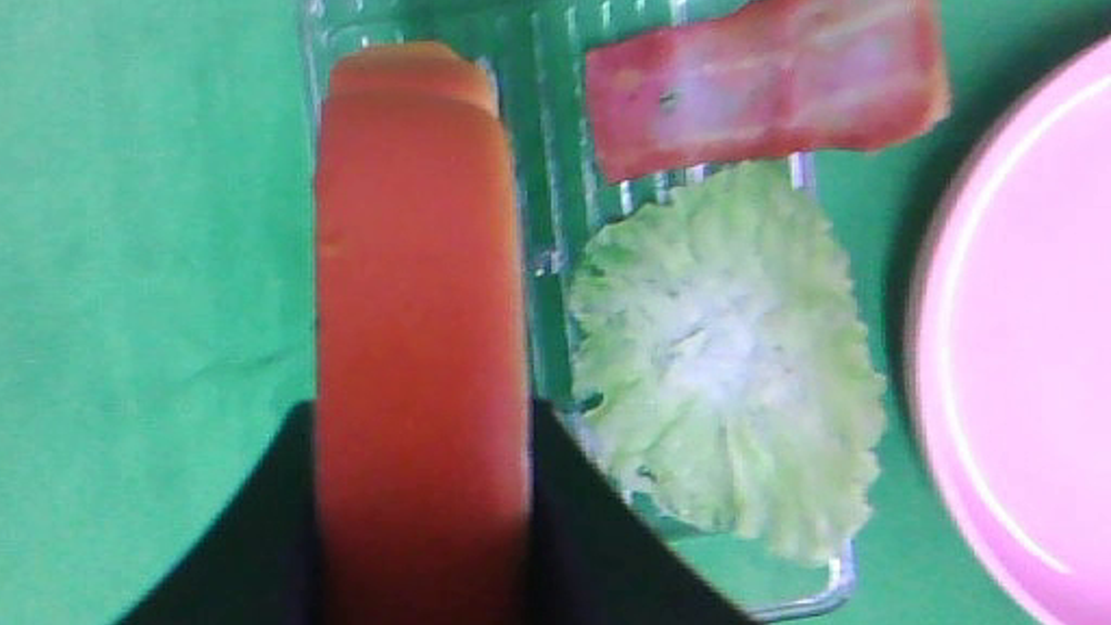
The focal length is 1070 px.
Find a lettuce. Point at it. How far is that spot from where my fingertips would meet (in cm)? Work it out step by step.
Where the fingertips would meet: pixel (411, 477), depth: about 12.1 cm
Lettuce: pixel (728, 383), depth: about 33.1 cm
Forward = object depth - fingertip depth = 33.1 - 12.1 = 21.0 cm
Right of the fingertips: about 9.7 cm
Down from the fingertips: about 2.6 cm
Straight-line distance = sqrt(forward^2 + right^2 + down^2) = sqrt(21.0^2 + 9.7^2 + 2.6^2) = 23.3 cm
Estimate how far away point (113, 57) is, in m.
0.325
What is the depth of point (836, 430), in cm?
28.7
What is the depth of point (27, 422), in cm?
33.1
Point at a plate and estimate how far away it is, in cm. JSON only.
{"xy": [1012, 298], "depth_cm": 33.3}
